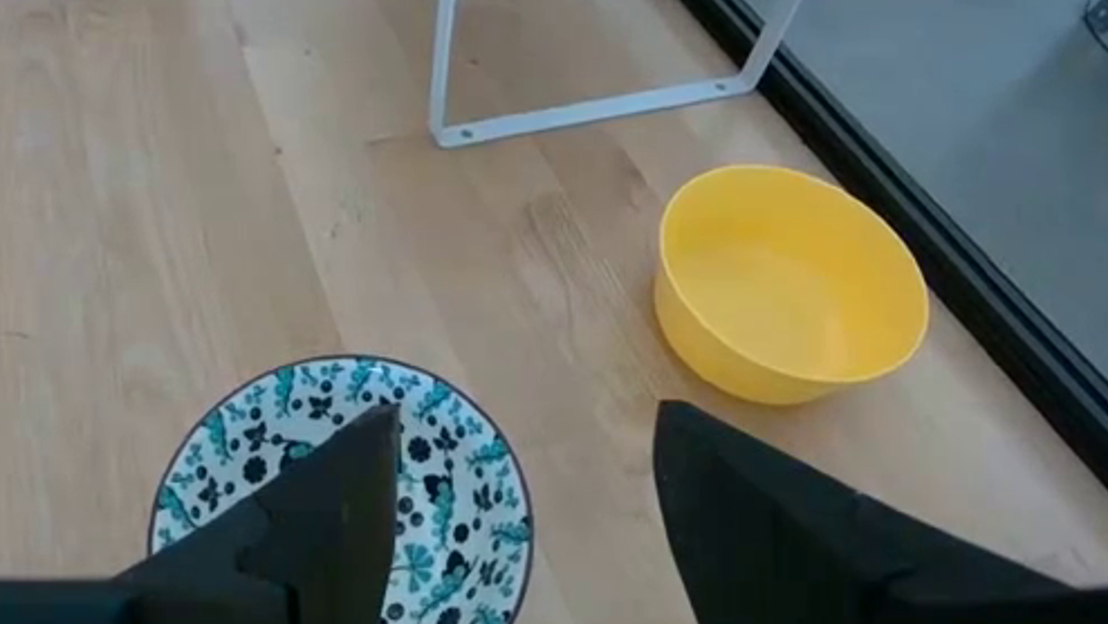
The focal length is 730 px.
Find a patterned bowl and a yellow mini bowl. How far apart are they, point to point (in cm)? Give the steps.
Patterned bowl: pixel (465, 515), depth ≈ 26.5 cm
Yellow mini bowl: pixel (790, 290), depth ≈ 36.5 cm
Offset across the image ≈ 18.6 cm
Depth offset = 36.5 - 26.5 = 10.0 cm
Total distance = √(offset across the image² + depth offset²) = √(18.6² + 10.0²) = 21.1 cm
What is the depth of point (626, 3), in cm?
50.1
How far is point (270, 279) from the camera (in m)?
0.344
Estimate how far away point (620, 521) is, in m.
0.294
